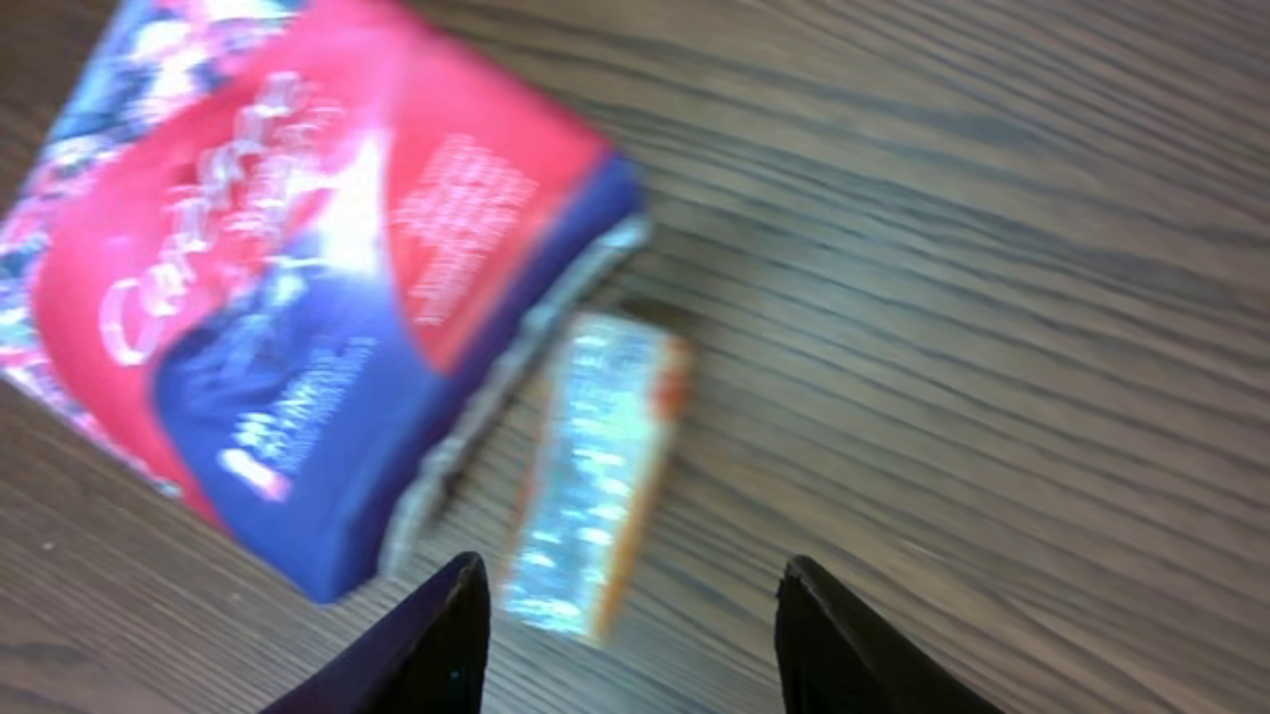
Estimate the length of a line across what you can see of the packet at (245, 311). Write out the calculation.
Real size ≈ 12.4 cm
Edges: (135, 466), (443, 36)
Apparent size = √((443 − 135)² + (466 − 36)²) = 529 px
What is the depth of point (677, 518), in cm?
19.2
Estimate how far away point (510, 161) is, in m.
0.135
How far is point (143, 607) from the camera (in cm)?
21.4
